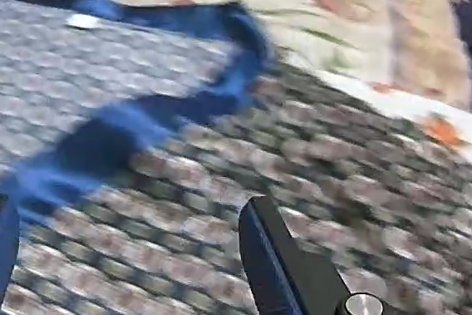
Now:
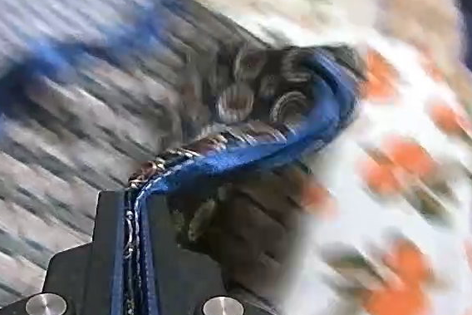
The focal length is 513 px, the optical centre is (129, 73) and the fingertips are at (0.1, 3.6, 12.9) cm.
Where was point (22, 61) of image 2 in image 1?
[100, 113]
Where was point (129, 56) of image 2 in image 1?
[219, 116]
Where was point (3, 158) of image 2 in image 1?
[104, 229]
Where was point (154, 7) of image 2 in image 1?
[231, 59]
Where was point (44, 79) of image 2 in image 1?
[133, 139]
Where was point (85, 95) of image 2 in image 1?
[188, 163]
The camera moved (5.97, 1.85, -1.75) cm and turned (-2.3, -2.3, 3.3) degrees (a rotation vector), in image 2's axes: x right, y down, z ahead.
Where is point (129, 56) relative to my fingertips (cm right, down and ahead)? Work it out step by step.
Match in image 1: (219, 116)
Lens distortion: small
With the camera's turn undone = (219, 116) rotated by (2.3, 2.3, -3.3) degrees = (242, 90)
Disparity in x = 242 - 129 = 113 px
Pixels from centre = 242 - 129 = 113 px
Depth = (focal length * move right - pixels from centre * move ahead) / disparity = (513 * 5.97 - 113 * (-1.75)) / 113 = (3062.61 - (-197.75)) / 113 = 3260.36 / 113 = 28.9 cm
Right of the camera = (x - centre x) * depth / focal length = (129 - 129) * 28.9 / 513 = 0.0 cm
Down from the camera = (y - centre y) * depth / focal length = (56 - 73) * 28.9 / 513 = -1.0 cm
Offset = (right, down, depth) - fingertips = (0.0, -1.0, 28.9) - (0.1, 3.6, 12.9) = (-0.1, -4.6, 16.0) cm
Between the fingers? no
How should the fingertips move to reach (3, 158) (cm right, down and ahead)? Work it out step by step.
Match in image 1: (104, 229)
Lens distortion: small
With the camera's turn undone = (104, 229) rotated by (2.3, 2.3, -3.3) degrees = (133, 207)
Disparity in x = 133 - 3 = 130 px
Pixels from centre = 133 - 129 = 4 px
Depth = (focal length * move right - pixels from centre * move ahead) / disparity = (513 * 5.97 - 4 * (-1.75)) / 130 = (3062.61 - (-7)) / 130 = 3069.61 / 130 = 23.6 cm
Right of the camera ~ -6.0 cm
Down from the camera ~ 4.0 cm
Offset = (right, down, depth) - fingertips = (-6.0, 4.0, 23.6) - (0.1, 3.6, 12.9) = (-6.1, 0.4, 10.7) cm
Between the fingers? no
